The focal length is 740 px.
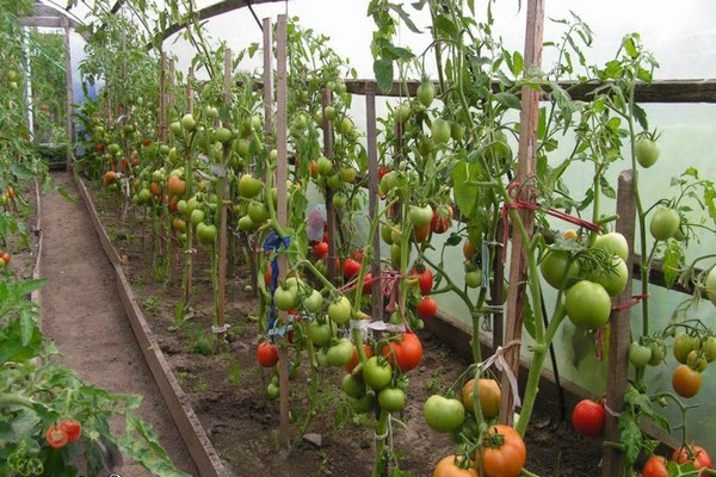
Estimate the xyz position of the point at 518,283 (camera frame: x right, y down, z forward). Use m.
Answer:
(0.34, 0.10, 1.57)

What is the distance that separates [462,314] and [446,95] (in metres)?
1.61

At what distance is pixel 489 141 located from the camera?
5.32ft

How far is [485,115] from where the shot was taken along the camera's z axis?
204 centimetres

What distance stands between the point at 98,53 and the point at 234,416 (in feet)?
13.0

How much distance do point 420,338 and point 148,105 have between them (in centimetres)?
283

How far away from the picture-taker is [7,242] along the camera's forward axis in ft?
17.5

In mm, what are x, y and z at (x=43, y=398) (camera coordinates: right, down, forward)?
(-547, 279, 1289)

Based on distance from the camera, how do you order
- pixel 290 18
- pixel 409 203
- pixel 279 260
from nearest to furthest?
pixel 409 203 < pixel 279 260 < pixel 290 18

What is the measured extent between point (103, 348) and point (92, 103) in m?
4.75

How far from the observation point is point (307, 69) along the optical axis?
3.59 m

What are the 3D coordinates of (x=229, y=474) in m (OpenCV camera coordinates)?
(-0.41, 0.76, 2.40)

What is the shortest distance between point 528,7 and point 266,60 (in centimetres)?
124

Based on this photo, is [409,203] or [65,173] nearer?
[409,203]

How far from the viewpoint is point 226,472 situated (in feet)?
7.79

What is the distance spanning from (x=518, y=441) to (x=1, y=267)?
2582 millimetres

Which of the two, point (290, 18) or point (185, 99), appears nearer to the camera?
point (290, 18)

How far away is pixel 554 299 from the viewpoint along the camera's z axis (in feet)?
9.06

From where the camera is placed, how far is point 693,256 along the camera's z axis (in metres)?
2.23

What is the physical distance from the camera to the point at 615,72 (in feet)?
6.21

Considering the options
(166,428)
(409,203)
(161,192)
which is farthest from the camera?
(161,192)

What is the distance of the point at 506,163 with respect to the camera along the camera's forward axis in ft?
6.36

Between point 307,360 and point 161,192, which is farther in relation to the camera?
point 161,192
